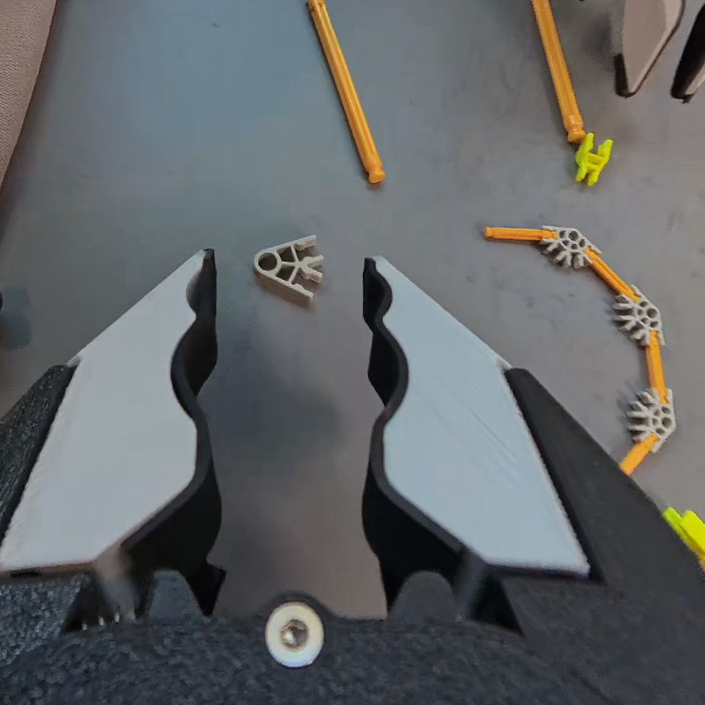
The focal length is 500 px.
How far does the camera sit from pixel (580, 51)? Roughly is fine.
Around 21 cm.

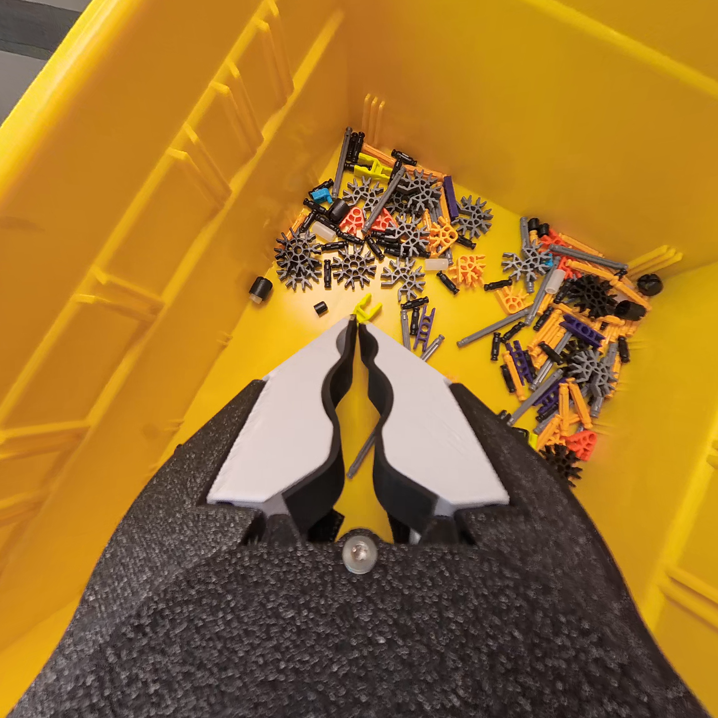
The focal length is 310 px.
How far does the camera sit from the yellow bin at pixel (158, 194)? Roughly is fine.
Around 9 cm.

